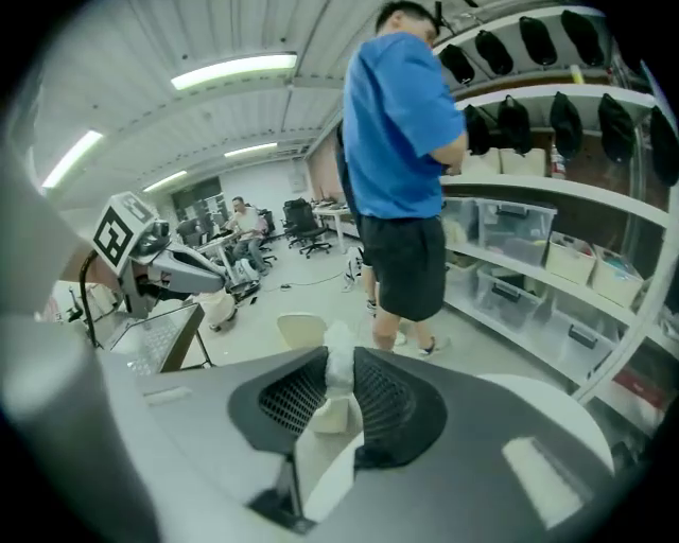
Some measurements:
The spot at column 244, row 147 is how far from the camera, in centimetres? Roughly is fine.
298 cm
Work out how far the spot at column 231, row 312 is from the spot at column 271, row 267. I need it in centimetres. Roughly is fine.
148 cm
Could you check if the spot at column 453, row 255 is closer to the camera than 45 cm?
No
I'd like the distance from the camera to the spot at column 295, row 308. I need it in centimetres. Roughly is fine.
166 cm
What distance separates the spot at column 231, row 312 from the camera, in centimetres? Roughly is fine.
150 cm
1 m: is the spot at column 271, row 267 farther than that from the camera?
Yes
